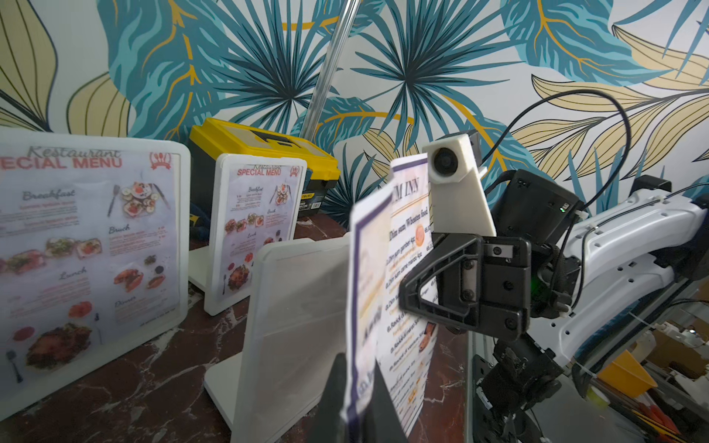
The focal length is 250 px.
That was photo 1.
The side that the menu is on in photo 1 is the left.
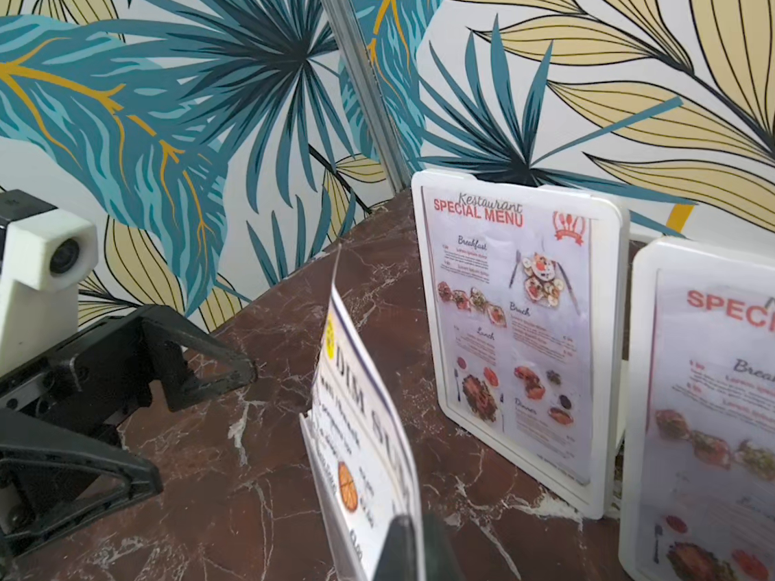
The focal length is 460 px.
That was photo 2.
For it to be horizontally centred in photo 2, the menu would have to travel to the left.
